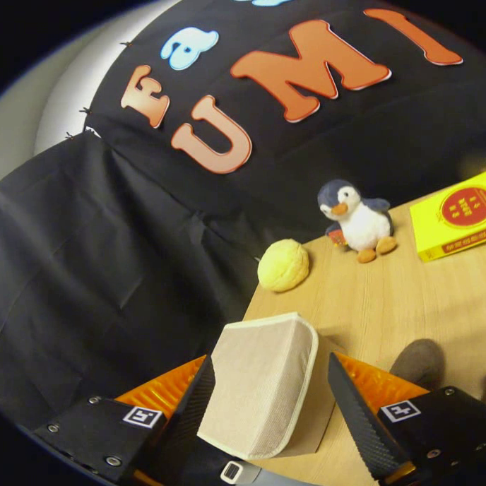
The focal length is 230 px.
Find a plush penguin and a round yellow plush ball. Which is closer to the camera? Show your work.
Plush penguin: pixel (359, 217), depth ≈ 51.0 cm
Round yellow plush ball: pixel (283, 264), depth ≈ 64.0 cm
Comparison: 51.0 < 64.0
Closer to the camera: plush penguin
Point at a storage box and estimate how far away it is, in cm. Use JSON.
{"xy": [263, 386], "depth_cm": 26.4}
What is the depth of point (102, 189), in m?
0.818
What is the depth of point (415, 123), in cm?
42.7
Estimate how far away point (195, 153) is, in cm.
80.8
